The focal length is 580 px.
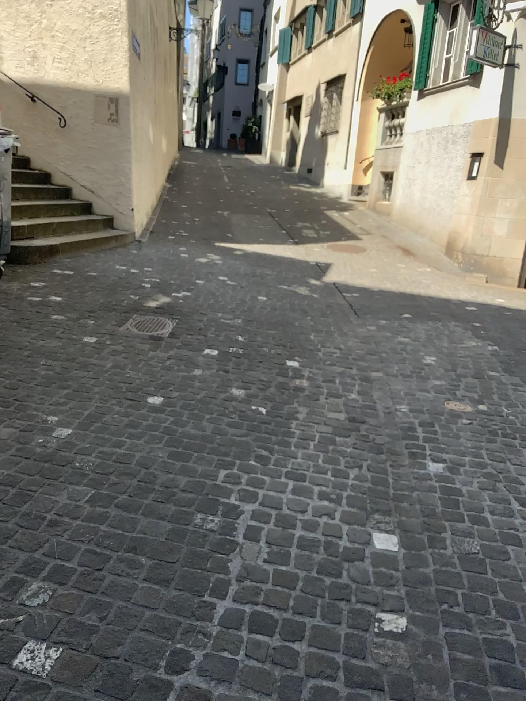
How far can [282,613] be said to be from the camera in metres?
1.84

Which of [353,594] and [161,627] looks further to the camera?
[353,594]

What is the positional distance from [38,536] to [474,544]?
1.63 metres

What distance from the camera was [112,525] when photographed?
2.16 metres

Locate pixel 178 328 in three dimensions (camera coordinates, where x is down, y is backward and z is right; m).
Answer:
(-0.15, -4.56, -0.67)

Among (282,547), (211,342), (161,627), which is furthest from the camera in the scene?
(211,342)

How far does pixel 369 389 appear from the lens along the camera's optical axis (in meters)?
3.83

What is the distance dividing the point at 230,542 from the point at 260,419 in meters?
1.09

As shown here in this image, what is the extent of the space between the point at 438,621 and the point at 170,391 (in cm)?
196

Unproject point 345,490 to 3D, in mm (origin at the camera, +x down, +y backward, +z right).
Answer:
(626, -2580, 358)

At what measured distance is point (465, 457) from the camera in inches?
118

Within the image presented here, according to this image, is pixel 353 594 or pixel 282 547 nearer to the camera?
pixel 353 594

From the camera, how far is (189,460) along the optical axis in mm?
2674

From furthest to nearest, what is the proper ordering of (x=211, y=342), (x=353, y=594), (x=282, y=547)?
(x=211, y=342) → (x=282, y=547) → (x=353, y=594)

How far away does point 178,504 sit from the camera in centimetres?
234

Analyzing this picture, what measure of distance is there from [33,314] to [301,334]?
2.12 metres

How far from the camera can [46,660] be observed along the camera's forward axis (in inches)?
62.6

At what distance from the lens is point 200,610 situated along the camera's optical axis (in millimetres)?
1817

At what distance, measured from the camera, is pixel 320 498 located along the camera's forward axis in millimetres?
2492

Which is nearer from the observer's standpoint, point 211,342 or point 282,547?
point 282,547

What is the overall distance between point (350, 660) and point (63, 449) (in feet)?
5.09

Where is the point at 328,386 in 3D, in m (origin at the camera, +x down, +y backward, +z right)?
(0.24, -3.80, 0.42)

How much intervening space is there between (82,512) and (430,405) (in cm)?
225
